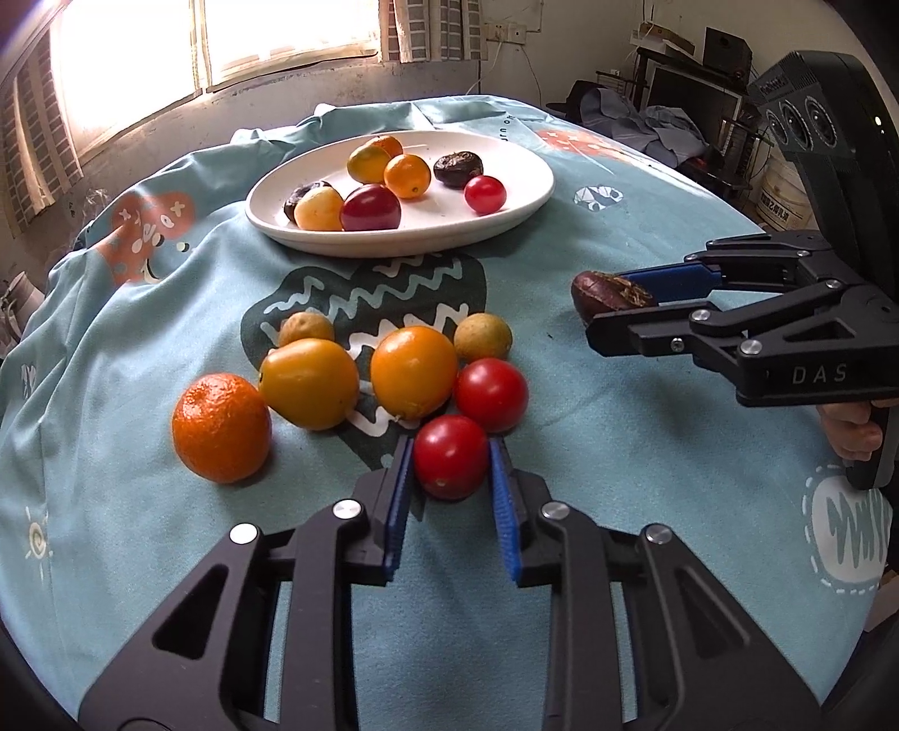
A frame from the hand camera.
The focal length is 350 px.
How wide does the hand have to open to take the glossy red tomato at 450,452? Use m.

Approx. 0.025 m.

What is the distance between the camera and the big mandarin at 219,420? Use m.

Approx. 0.104 m.

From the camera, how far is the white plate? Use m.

Approx. 0.174 m.

